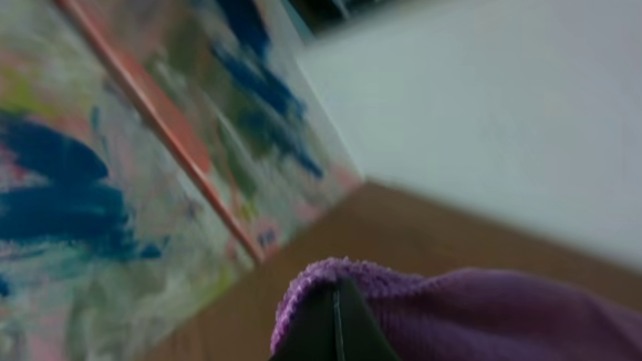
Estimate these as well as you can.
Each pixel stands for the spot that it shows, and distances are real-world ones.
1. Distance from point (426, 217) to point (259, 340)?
Estimated: 16 in.
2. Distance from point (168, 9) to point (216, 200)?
Estimated: 20 in.
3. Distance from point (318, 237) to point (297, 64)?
Estimated: 20 in.
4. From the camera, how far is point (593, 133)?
16 in.
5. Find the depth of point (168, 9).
About 35 in from the camera.
